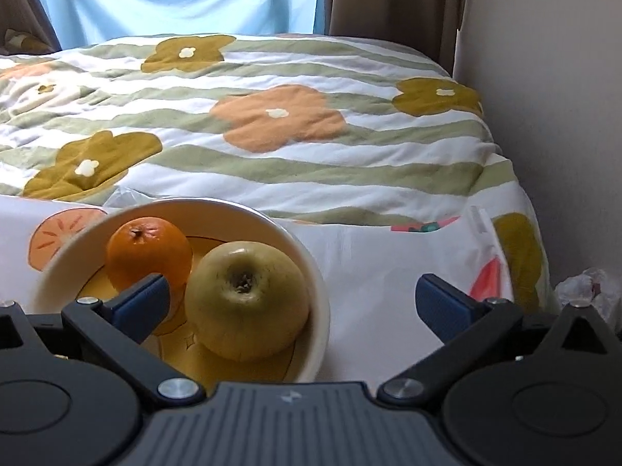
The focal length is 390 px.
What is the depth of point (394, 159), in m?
0.70
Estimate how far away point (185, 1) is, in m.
1.39
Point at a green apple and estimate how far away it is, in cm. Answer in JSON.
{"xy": [246, 298], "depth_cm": 19.4}
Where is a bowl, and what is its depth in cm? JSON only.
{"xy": [73, 273], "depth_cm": 25.0}
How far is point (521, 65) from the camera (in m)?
0.84
